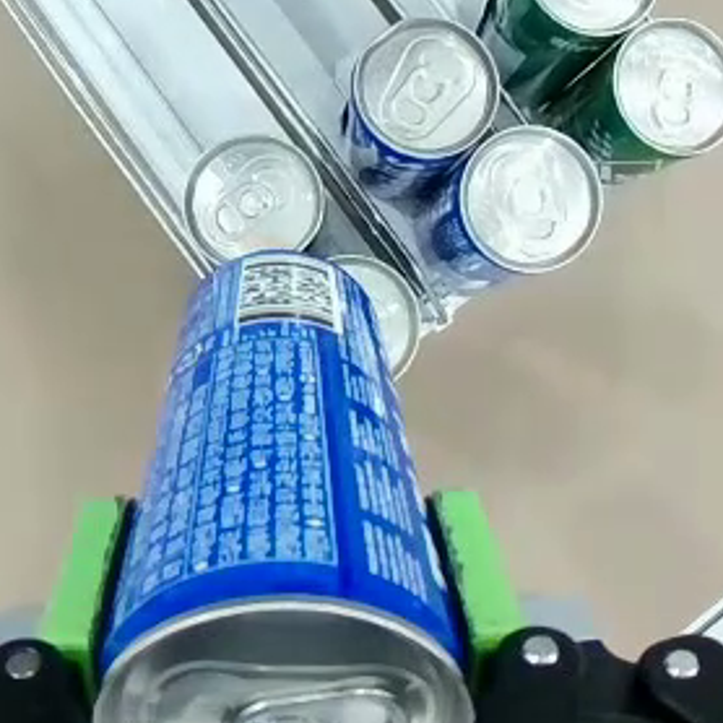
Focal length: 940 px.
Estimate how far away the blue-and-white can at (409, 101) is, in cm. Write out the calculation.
Real span ≈ 5.1 cm
Edge pixels: (362, 54), (463, 155)
Span in the image = √((463 - 362)² + (155 - 54)²) = 143 px
Distance = focal length × real span / span in the image = 940 × 5.1 / 143 = 33.5 cm
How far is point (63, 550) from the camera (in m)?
0.459
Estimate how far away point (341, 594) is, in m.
0.102
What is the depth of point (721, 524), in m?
0.449
